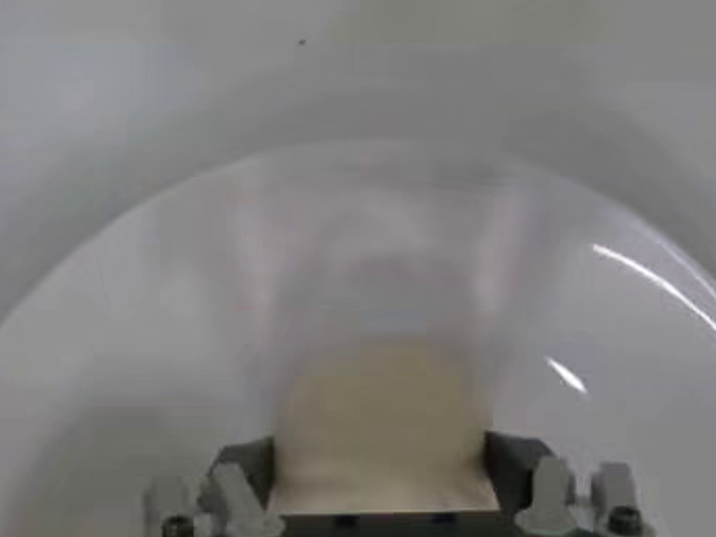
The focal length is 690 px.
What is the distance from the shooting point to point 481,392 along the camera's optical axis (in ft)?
0.814

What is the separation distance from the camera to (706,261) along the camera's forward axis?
0.268 m

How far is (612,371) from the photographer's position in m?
0.248

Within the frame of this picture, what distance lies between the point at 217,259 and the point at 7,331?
7.1cm

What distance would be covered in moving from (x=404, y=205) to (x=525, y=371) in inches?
2.96

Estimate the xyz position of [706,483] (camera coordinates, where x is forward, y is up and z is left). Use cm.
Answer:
(24.3, -7.8, -12.7)

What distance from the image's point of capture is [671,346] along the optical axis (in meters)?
0.245

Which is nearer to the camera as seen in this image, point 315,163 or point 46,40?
point 315,163

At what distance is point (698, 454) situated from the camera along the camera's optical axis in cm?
24.4

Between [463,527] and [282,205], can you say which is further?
[282,205]

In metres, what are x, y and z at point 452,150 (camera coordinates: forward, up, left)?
(0.242, 0.041, -0.033)

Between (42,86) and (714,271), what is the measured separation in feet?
0.880

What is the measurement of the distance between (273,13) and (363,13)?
0.115 ft

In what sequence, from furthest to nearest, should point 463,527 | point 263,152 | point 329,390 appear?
point 263,152 → point 329,390 → point 463,527

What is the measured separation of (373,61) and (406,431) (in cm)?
14.3

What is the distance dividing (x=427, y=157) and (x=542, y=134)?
58 millimetres

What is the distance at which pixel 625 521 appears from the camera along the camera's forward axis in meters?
0.153

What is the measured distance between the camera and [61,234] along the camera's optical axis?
0.832 feet

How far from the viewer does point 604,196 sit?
10.60 inches

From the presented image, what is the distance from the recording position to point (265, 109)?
0.266m

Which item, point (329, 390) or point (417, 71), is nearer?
point (329, 390)

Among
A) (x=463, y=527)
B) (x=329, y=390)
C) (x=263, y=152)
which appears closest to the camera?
(x=463, y=527)

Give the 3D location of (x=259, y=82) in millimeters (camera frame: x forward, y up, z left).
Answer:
(268, 71, 38)
